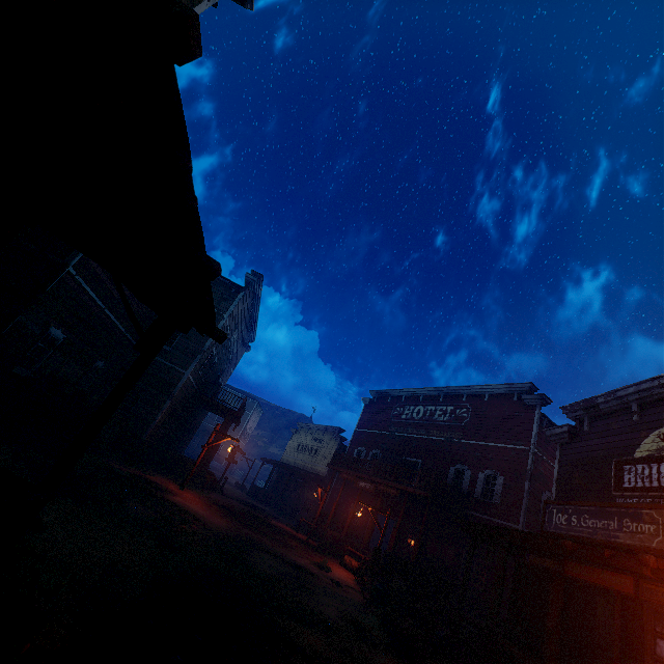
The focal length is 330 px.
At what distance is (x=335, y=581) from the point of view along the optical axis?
11.9m

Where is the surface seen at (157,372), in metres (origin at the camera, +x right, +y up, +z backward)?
(-9.42, -2.21, -17.89)

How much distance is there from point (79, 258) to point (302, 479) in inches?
1107

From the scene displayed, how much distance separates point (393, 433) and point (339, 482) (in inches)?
259

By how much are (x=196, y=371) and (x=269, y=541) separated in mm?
10157

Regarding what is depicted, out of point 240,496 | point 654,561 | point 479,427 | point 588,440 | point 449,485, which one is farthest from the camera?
point 240,496

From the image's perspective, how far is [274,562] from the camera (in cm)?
1058

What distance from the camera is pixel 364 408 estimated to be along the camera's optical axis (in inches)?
1250

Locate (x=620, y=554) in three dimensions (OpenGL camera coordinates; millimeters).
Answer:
(6007, -4627, -6902)

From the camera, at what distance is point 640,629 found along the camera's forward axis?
768cm

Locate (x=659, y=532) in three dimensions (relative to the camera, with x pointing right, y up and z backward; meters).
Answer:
(6.15, -3.77, -6.24)

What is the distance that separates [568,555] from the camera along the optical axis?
7852mm

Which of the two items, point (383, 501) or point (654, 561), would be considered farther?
point (383, 501)

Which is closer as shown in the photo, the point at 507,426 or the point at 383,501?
the point at 507,426

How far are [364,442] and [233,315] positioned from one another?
1581cm

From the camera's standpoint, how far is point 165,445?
2155 cm

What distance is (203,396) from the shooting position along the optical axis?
71.5 ft

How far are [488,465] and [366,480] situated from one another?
7.33 m

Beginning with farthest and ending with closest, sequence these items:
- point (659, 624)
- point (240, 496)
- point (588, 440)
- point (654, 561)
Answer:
point (240, 496)
point (588, 440)
point (659, 624)
point (654, 561)

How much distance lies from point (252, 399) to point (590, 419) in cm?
4636

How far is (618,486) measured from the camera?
31.8ft

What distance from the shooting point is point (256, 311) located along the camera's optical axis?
2692 centimetres

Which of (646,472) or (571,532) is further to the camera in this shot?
(646,472)
